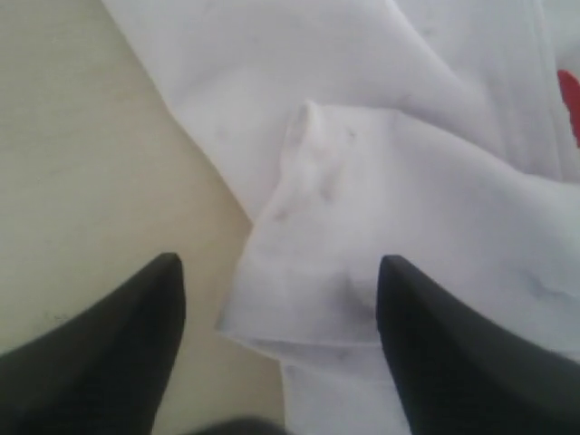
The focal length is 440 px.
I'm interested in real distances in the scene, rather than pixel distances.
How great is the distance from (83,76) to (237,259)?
0.074 metres

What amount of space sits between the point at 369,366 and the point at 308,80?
0.099 m

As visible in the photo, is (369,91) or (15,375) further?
(369,91)

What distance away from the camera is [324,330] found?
0.150m

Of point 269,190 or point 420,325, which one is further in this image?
point 269,190

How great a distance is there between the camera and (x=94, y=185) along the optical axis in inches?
5.37

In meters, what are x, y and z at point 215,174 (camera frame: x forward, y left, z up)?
(0.147, 0.024, 0.008)

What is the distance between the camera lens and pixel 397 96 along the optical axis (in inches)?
6.32

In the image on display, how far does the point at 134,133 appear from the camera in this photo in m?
0.140

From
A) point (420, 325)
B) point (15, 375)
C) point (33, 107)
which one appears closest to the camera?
point (15, 375)

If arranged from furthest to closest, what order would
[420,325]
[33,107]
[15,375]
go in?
[33,107]
[420,325]
[15,375]

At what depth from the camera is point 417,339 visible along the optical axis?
3.99 inches

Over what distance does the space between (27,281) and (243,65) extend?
0.092m

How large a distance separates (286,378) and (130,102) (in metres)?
0.103

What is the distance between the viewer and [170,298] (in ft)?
0.392

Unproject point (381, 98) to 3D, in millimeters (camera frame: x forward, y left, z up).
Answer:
(160, -34, 35)

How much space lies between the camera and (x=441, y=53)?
0.543 feet

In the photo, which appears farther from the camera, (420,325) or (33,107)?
(33,107)

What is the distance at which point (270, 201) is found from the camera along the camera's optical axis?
14.9 cm

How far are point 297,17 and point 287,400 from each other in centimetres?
12.7

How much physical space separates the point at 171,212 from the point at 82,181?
27mm

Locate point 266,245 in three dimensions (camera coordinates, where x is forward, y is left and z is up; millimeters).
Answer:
(148, 7, -16)

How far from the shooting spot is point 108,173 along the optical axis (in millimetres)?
138
